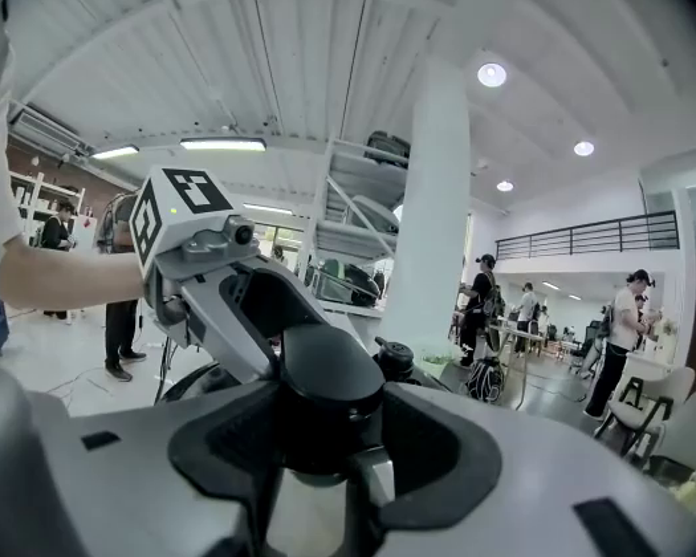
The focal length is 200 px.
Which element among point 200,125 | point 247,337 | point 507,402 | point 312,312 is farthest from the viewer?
point 200,125

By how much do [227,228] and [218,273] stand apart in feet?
0.142

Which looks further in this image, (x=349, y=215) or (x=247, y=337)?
(x=349, y=215)

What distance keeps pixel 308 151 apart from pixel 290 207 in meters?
2.447

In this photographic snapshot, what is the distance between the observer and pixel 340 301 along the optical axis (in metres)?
1.076

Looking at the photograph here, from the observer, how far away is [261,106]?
173.3 centimetres

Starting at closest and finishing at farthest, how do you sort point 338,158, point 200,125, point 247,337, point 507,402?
point 247,337 < point 338,158 < point 507,402 < point 200,125

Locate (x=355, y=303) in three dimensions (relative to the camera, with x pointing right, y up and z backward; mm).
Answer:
(45, -136, -1109)

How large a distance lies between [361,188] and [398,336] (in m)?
1.111

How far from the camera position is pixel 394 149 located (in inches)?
41.26

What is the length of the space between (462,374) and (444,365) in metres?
2.527

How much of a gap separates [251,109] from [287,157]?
1.033 m

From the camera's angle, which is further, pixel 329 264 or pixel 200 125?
pixel 200 125

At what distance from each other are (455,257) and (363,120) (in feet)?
6.424

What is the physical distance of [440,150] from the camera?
82.2 centimetres

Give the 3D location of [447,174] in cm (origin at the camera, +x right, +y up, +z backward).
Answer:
(45.7, 47.6, -82.0)

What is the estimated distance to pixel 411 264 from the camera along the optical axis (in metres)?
0.815

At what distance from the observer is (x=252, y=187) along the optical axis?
160.79 inches

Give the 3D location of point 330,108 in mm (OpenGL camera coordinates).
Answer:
(-153, 1786, -1742)

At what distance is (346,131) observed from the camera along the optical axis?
6.890ft

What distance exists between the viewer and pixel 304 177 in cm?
341.5

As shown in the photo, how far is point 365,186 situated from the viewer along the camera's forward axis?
54.39 inches

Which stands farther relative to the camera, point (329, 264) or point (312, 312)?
point (329, 264)
